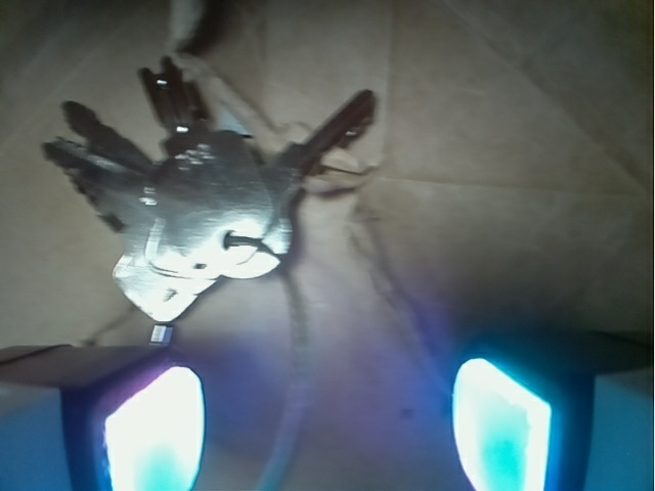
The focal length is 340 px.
What's the depth of the spot at column 456, row 194 in this frame (cm)?
7.0
Q: distance between the spot at column 334, row 218 and the spot at column 488, row 204 (cm)?
3.2
If I'm looking through this camera, how far away is the spot at column 652, row 322 (cm)?
6.2
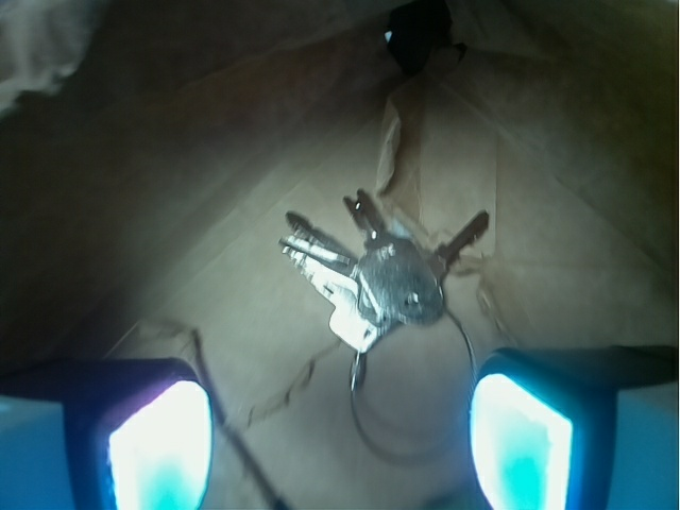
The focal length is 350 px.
What's the depth of the spot at column 101, row 202 in this frame (cm)?
12.9
Q: distance between the spot at column 407, row 128 and the spot at column 310, row 241 (cm)?
5.9
If I'm looking through this camera, how far away is the spot at column 471, row 488 (cm)?
11.3
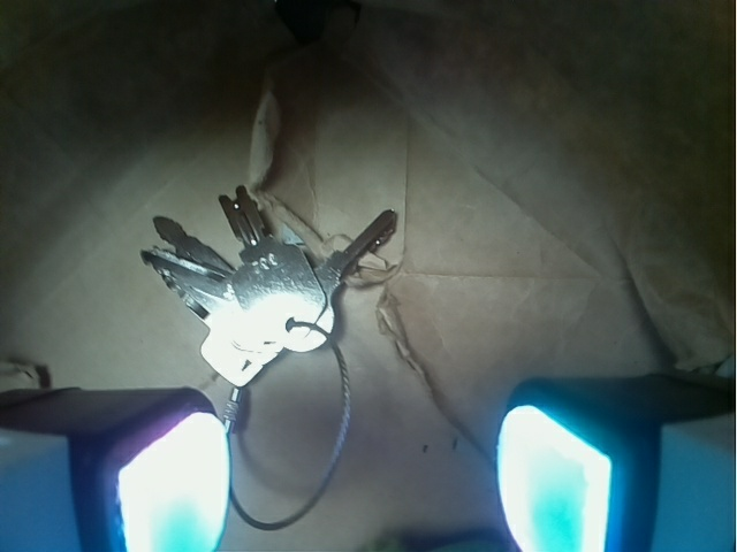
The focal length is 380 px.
What's the depth of the spot at column 134, row 292 in this frame (cm)?
11.9
Q: distance between the spot at column 492, row 260 and the spot at column 244, row 193 (cm)?
7.8
If I'm looking through this camera, how far away is the spot at column 403, row 457 (cm)?
10.4
